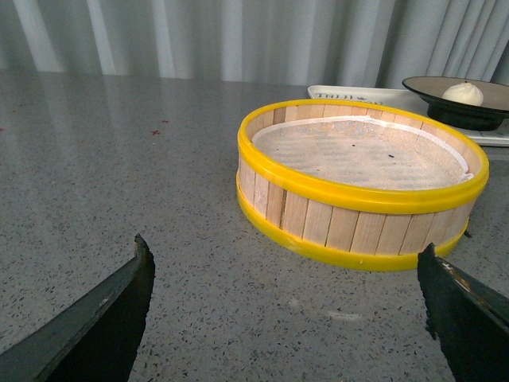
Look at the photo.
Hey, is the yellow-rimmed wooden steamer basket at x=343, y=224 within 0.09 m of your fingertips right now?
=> No
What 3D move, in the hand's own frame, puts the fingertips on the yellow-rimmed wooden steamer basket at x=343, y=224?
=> Right by 0.053 m / down by 0.056 m / forward by 0.100 m
